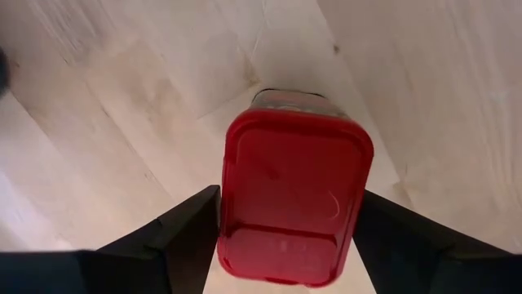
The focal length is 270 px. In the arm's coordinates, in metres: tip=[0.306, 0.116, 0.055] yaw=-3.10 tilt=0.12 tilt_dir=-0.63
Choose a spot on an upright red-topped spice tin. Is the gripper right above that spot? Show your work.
Upright red-topped spice tin: at (288, 196)
Where the gripper would land: (287, 195)
Offset right in the image ≈ 0.000 m
Offset up in the image ≈ 0.010 m
Image right, in the arm's axes = (cos(yaw), sin(yaw)) = (cos(-3.10), sin(-3.10)) = (-0.999, -0.042)
Image up, in the arm's axes = (-sin(yaw), cos(yaw)) = (0.042, -0.999)
Move = offset right × image right + offset up × image up = 0.000 × (-0.999, -0.042) + 0.010 × (0.042, -0.999) = (0.000, -0.010) m
Goal = tip + move = (0.306, 0.116) + (0.000, -0.010) = (0.306, 0.106) m
Distance to move = √(0.000² + (-0.010)²) = 0.010 m
Lined up (within 0.02 m)? 0.010 < 0.02, so yes
